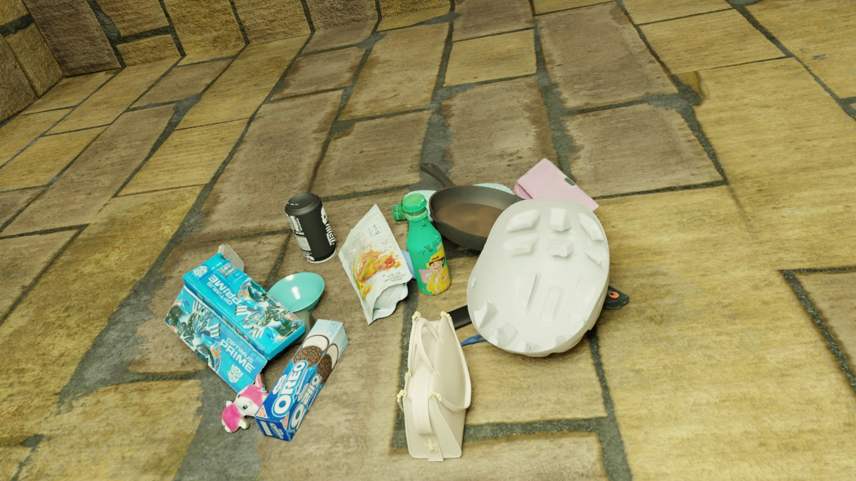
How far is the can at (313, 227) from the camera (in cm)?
135.8
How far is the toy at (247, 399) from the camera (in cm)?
104.2
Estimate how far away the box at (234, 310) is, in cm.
112.5
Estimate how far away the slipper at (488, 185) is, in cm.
136.6
